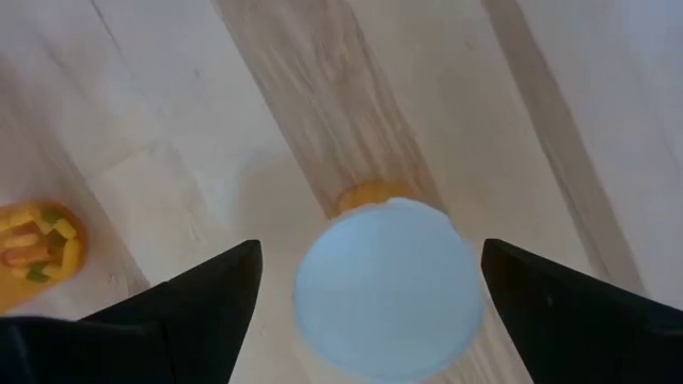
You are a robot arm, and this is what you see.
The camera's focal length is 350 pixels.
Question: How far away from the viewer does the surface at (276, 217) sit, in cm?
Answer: 14.7

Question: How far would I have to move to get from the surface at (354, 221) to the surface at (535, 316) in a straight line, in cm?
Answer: 4.8

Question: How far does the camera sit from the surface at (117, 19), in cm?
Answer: 13.5

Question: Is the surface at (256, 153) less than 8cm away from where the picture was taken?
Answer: no

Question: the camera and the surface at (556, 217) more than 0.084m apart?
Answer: yes

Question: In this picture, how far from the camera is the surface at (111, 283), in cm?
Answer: 15.7

